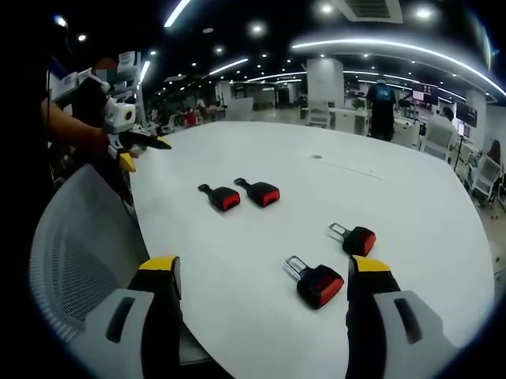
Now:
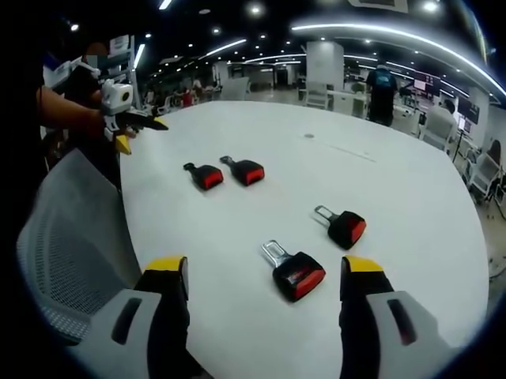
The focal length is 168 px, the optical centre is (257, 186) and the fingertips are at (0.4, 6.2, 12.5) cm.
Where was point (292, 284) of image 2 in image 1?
[315, 293]
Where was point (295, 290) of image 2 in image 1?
[318, 299]
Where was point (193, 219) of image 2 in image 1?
[214, 239]
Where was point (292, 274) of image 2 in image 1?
[314, 285]
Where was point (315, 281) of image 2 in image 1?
[335, 289]
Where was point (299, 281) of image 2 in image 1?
[321, 290]
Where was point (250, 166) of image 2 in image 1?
[266, 189]
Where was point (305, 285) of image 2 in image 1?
[326, 293]
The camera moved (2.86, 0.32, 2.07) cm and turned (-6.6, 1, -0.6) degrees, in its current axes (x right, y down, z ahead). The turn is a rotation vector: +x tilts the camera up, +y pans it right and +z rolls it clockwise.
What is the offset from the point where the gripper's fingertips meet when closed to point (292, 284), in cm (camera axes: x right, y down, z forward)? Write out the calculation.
Same point in image 1: (315, 293)
Lens distortion: too large to triangulate
Depth by eye: about 15.4 cm
Right of the camera: about 3.7 cm
Down from the camera: about 10.5 cm
From the fingertips = (right, down, depth) - fingertips = (3.7, 10.5, 15.4) - (0.4, 6.2, 12.5) = (3.3, 4.3, 2.9) cm
Would closing now pinch that exact spot? no
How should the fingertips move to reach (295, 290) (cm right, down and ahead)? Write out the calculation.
Same point in image 1: (318, 299)
Lens distortion: too large to triangulate
Depth by eye: about 15.0 cm
Right of the camera: about 4.0 cm
Down from the camera: about 11.1 cm
From the fingertips = (right, down, depth) - fingertips = (4.0, 11.1, 15.0) - (0.4, 6.2, 12.5) = (3.6, 4.9, 2.5) cm
Would closing now pinch that exact spot? no
